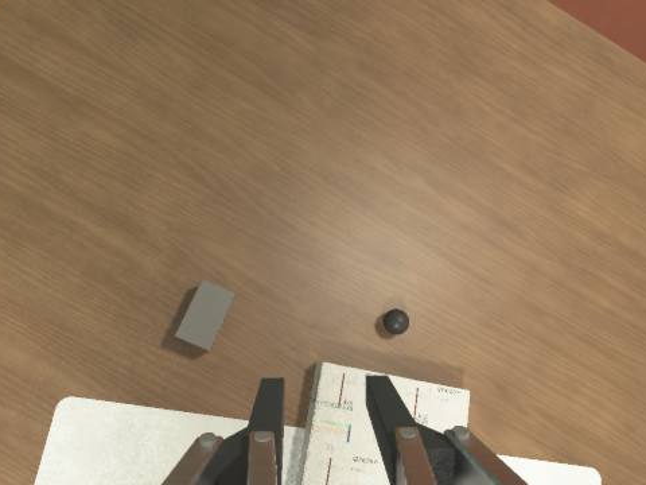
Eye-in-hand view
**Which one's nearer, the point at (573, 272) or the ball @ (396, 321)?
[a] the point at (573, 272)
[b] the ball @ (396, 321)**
b

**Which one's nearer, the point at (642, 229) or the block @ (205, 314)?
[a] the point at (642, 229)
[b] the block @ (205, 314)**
b

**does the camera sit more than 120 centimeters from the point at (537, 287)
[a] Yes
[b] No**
b

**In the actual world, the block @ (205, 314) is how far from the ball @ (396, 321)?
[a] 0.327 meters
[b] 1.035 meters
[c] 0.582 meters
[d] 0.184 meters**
d

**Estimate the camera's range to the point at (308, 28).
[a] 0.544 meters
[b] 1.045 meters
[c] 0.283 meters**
a

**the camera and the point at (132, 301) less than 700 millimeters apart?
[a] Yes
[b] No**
a

